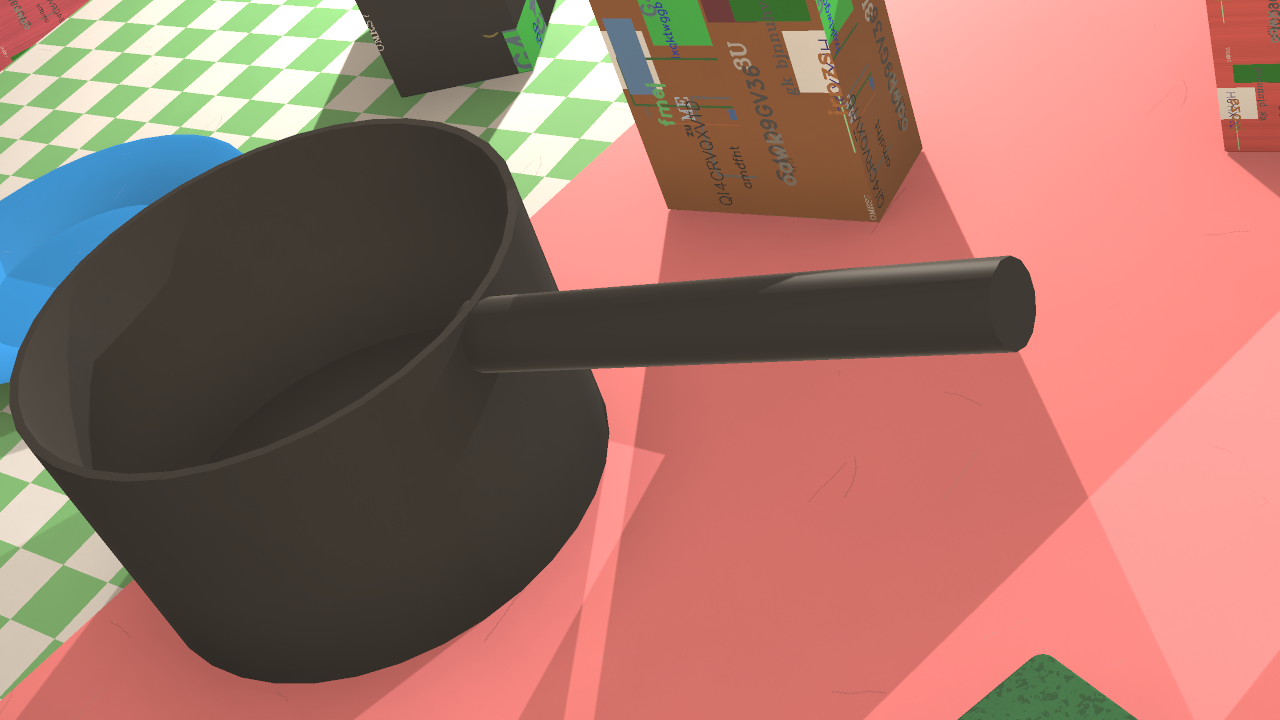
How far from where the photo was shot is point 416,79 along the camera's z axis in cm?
80.1

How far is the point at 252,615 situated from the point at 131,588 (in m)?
0.102

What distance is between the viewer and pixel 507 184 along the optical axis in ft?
1.771

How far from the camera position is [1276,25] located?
1.812 feet

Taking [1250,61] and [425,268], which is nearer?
[1250,61]

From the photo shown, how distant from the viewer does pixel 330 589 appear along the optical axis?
512 mm

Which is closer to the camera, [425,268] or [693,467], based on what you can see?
[693,467]

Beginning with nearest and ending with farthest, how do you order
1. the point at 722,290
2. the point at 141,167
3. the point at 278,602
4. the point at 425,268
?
the point at 722,290
the point at 278,602
the point at 425,268
the point at 141,167

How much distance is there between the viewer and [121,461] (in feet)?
1.952

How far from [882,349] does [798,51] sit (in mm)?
202

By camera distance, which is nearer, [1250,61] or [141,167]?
[1250,61]

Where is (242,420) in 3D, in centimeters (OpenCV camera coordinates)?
(-14.8, 2.3, 64.9)

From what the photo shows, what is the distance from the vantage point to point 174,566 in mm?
514

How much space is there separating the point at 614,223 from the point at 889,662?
254 millimetres

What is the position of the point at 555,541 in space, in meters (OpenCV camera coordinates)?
(-0.027, 0.057, 0.548)

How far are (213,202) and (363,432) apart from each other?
166 millimetres

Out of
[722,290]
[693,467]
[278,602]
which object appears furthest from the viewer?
[693,467]

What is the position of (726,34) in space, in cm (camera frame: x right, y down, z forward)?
(3.0, -11.1, 59.6)

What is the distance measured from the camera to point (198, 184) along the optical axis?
60.7 centimetres

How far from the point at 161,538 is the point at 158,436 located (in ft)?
0.395

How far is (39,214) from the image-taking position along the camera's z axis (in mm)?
815

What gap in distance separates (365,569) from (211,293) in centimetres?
16.1

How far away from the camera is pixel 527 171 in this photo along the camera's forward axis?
28.65 inches
